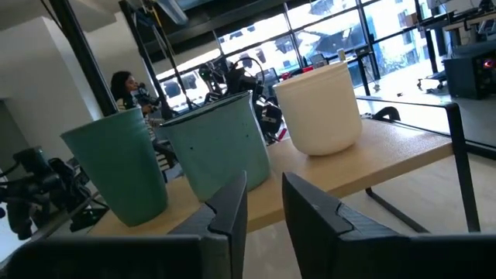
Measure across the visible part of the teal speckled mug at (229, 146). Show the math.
Real span ≈ 9.2 cm
Opposite edges: (180, 163), (262, 135)
Span in the image = √((262 − 180)² + (163 − 135)²) = 87 px
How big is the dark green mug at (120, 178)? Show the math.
Real span ≈ 12.2 cm
Opposite edges: (99, 120), (137, 224)
Span in the image = √((137 − 99)² + (224 − 120)²) = 111 px
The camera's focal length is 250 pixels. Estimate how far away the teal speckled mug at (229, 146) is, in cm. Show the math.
Distance = focal length × real span ÷ span in the image = 250 × 9.2 ÷ 87 = 26.4 cm
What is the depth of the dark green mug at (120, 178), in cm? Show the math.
Distance = focal length × real span ÷ span in the image = 250 × 12.2 ÷ 111 = 27.5 cm
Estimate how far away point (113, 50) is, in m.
4.270
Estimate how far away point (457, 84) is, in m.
3.255
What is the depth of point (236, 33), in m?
4.737
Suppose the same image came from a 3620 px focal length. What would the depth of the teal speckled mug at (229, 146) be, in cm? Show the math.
Distance = focal length × real span ÷ span in the image = 3620 × 9.2 ÷ 87 = 382.8 cm
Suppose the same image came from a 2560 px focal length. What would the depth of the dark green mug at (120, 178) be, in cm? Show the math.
Distance = focal length × real span ÷ span in the image = 2560 × 12.2 ÷ 111 = 281.4 cm
